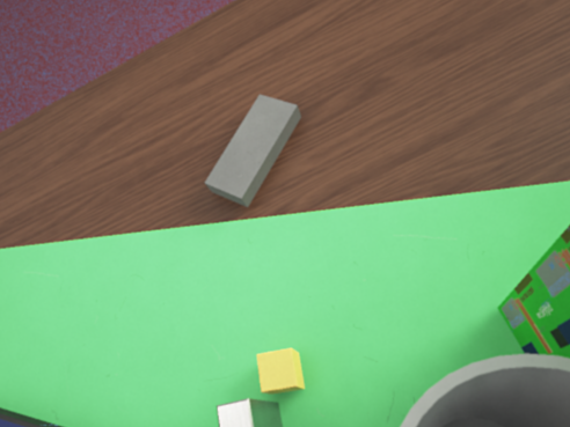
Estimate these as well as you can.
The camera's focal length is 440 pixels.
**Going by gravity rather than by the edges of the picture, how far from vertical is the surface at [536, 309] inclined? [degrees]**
0

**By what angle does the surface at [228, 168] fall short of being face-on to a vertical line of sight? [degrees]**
0

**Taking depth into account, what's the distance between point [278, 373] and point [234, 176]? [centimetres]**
12.0

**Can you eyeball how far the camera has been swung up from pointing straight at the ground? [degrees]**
28

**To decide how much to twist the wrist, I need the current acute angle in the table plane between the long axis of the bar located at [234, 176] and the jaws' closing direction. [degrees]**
59

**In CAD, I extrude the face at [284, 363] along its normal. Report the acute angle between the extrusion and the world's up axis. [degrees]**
0

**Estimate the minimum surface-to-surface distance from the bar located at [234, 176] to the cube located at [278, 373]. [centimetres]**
9.2

